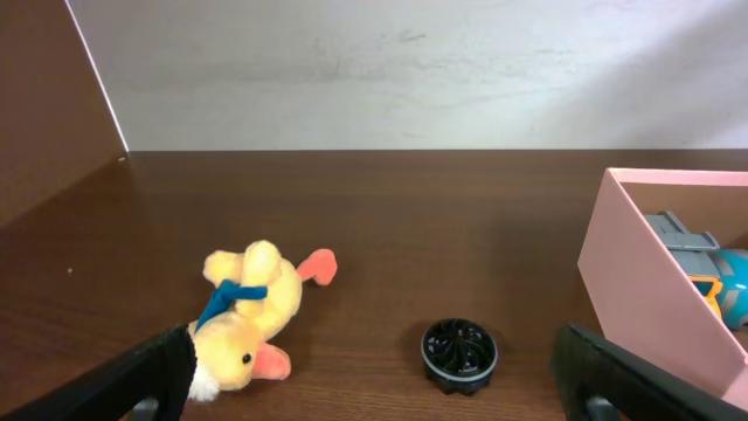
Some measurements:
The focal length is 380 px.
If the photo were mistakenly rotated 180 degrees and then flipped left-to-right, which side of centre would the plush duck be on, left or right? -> left
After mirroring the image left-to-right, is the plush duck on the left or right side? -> right
